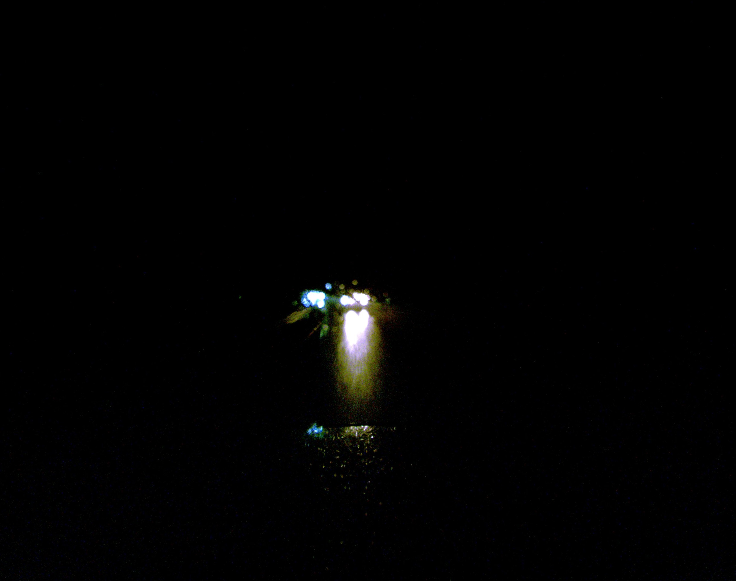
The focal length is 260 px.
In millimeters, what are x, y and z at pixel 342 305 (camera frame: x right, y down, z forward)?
(-3026, 1359, 29359)

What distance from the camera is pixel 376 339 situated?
878cm

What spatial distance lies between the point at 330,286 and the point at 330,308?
39391 mm

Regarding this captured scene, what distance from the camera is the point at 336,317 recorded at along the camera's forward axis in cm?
1650

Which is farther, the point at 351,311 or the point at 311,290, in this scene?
the point at 311,290

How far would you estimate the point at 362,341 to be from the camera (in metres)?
8.69

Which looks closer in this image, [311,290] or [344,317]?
[344,317]

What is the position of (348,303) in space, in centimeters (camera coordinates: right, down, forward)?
(-182, 94, 2295)

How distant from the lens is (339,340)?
8.91 meters

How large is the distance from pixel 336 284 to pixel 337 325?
155ft

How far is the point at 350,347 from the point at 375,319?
6.93 m

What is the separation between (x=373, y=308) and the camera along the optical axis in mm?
22387

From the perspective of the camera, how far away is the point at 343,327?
12.0m

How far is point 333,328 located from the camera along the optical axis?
1201 cm

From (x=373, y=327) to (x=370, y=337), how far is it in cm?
235

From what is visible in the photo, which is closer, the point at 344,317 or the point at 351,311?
the point at 344,317

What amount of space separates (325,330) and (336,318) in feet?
15.5

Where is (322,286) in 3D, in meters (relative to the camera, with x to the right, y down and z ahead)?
(-12.09, -1.64, 65.90)

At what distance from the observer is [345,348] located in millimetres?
7654

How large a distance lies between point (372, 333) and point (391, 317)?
585 centimetres

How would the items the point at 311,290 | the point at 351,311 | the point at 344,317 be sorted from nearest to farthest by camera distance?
the point at 344,317 → the point at 351,311 → the point at 311,290

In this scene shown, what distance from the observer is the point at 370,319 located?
14683mm

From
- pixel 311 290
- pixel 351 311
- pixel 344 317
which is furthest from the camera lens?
pixel 311 290
